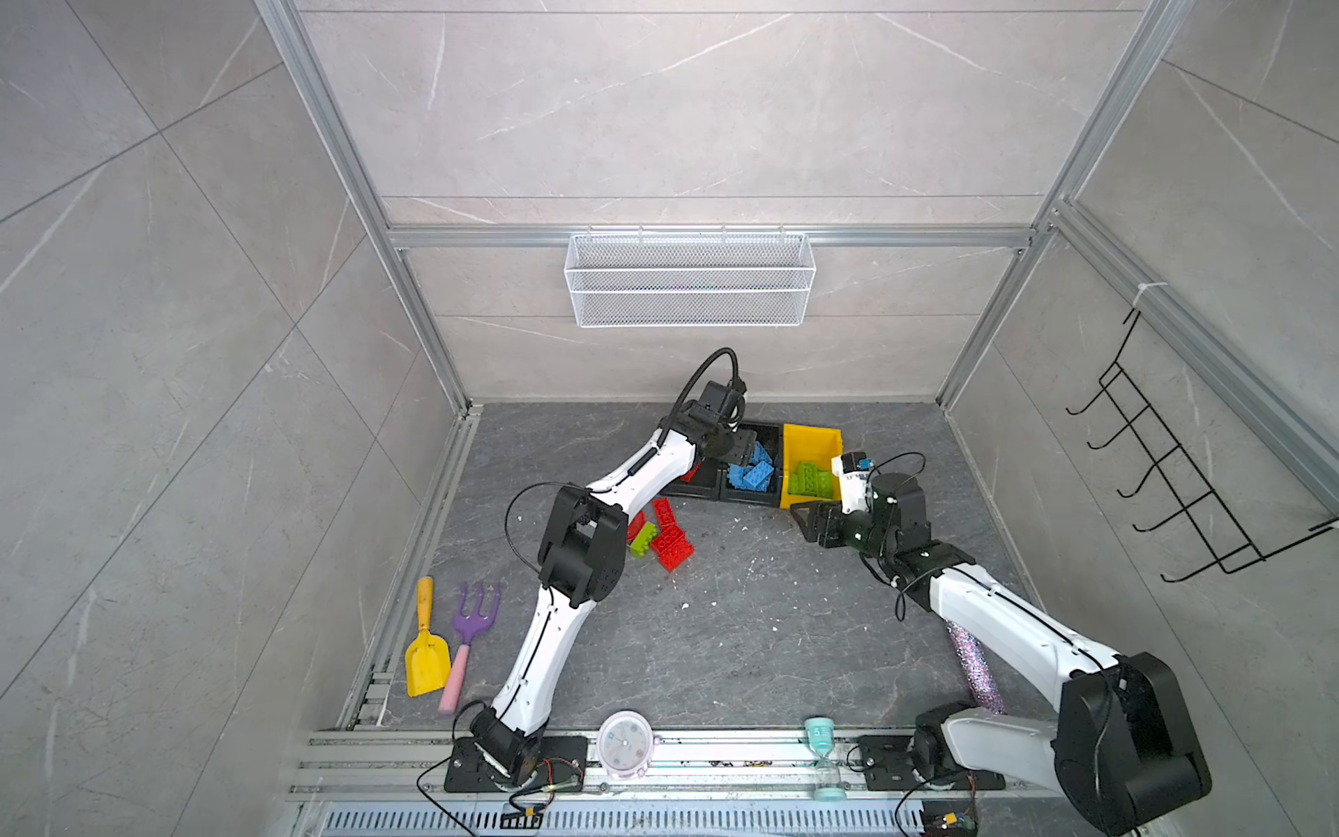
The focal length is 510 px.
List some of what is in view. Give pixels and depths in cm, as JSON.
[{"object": "black wire hook rack", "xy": [1176, 464], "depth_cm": 70.6}, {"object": "green lego beside arch", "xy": [646, 535], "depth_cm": 97.1}, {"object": "white wire mesh basket", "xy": [607, 277], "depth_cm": 91.9}]
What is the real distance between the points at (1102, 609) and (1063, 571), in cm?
9.9
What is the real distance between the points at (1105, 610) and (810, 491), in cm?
50.5
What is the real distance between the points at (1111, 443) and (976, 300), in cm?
42.0
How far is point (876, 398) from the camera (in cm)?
127.2
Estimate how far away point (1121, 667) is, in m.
0.445
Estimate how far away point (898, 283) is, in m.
1.034
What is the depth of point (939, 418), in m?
1.219
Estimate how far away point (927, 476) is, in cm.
109.8
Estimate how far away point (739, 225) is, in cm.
93.0
